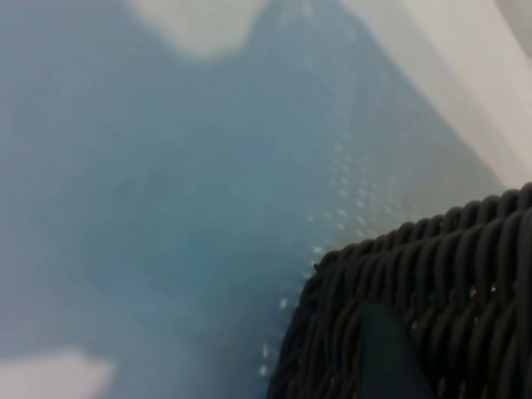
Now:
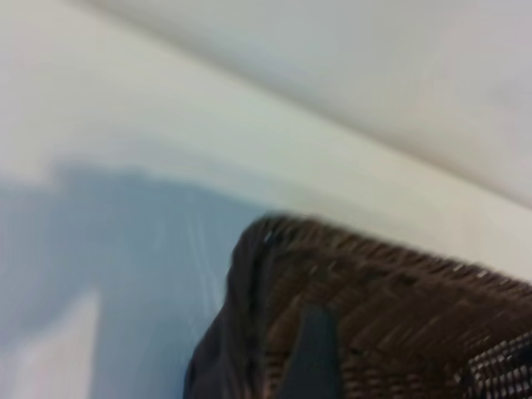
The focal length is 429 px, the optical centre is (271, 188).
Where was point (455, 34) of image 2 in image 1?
out of view
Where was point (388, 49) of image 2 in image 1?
out of view
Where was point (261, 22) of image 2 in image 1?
out of view
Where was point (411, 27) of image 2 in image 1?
out of view
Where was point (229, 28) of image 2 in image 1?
out of view
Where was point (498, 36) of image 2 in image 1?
out of view
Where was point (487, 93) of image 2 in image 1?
out of view
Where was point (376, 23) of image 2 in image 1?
out of view
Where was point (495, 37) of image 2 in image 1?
out of view
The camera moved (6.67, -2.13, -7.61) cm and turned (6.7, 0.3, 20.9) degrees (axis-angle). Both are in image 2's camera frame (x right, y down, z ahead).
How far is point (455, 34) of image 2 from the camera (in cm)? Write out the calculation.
In image 1: out of view, so can't triangulate
Depth by eye ≈ 40.1 cm
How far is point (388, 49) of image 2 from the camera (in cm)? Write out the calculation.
In image 1: out of view, so can't triangulate
Depth by eye ≈ 41.8 cm
